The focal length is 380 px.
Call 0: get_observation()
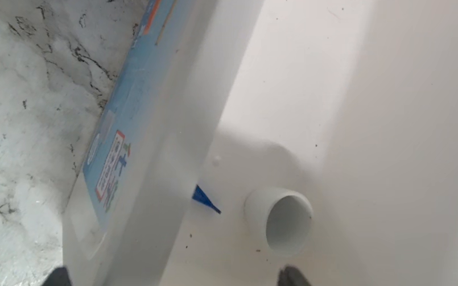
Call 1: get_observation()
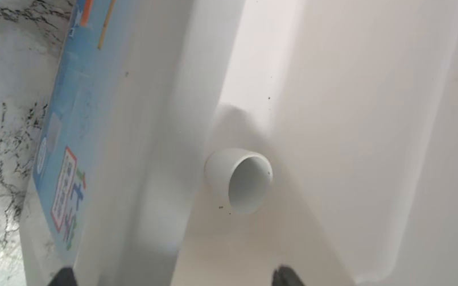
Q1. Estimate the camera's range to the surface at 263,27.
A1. around 30 cm

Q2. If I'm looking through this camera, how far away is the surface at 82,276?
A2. around 10 cm

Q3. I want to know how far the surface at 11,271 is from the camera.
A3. around 24 cm

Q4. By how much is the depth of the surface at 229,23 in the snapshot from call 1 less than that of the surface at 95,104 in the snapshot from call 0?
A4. 16 cm

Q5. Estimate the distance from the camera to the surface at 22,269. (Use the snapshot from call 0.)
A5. around 24 cm

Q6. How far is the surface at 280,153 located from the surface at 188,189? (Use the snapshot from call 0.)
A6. around 23 cm

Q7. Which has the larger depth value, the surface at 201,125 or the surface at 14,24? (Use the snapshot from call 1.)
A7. the surface at 14,24

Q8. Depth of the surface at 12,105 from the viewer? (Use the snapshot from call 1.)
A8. around 21 cm

